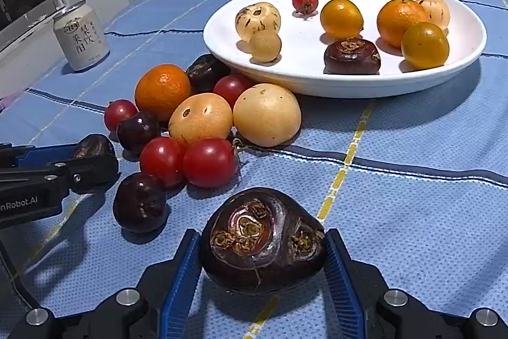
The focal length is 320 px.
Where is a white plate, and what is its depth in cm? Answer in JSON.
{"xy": [464, 28], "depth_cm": 22.8}
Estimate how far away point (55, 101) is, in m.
0.336
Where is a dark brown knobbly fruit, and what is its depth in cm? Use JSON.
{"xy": [262, 243], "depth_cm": 10.7}
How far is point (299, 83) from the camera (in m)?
0.190
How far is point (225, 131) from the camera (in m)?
0.193
